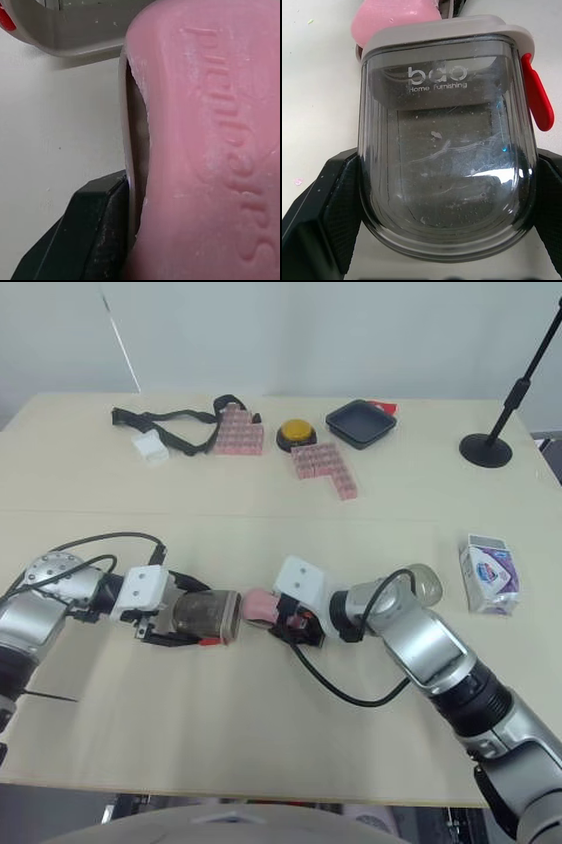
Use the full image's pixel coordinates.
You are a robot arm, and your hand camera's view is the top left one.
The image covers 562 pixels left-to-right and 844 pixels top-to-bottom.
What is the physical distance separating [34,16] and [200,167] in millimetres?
93

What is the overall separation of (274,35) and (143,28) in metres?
0.032

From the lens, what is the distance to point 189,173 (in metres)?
0.075

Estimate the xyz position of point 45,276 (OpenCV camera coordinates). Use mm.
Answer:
(-15, 23, 61)

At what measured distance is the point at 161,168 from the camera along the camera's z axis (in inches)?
3.07

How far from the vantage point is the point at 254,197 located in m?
0.070

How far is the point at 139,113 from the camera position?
94 millimetres

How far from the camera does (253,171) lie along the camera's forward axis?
72 millimetres

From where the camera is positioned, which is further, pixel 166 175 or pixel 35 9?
pixel 35 9

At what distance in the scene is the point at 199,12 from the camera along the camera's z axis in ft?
0.288

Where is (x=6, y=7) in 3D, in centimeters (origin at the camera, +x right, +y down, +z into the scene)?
(-4.1, -4.1, 11.9)

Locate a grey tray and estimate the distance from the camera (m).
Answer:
(129, 131), 0.093 m

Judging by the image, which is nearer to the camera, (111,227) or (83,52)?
(111,227)

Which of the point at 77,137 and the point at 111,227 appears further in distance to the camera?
the point at 77,137

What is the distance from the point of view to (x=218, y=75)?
0.271 ft

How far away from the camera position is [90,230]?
67 millimetres

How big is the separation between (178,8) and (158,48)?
0.46 inches

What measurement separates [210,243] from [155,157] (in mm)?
22
